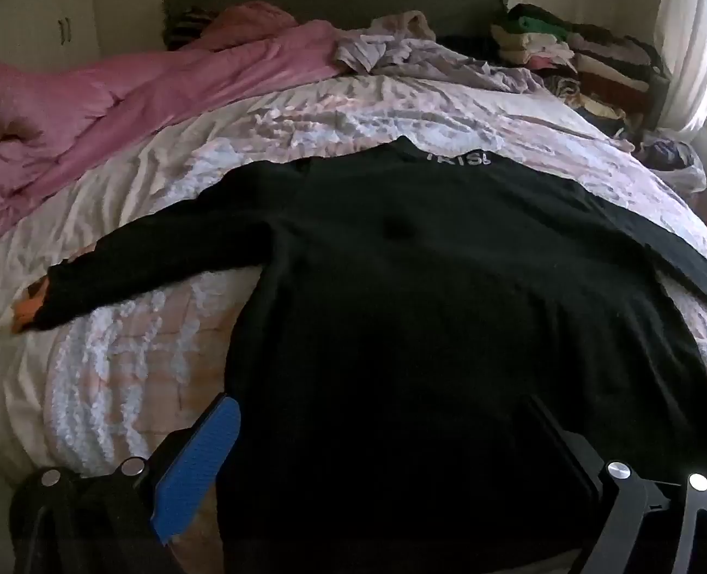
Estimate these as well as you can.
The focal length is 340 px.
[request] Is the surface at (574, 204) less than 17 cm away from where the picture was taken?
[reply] Nope
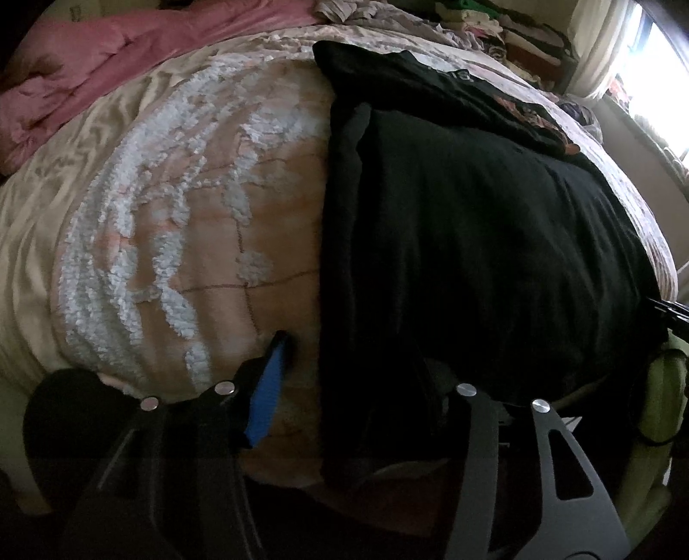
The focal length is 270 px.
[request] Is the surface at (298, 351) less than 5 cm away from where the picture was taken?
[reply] Nope
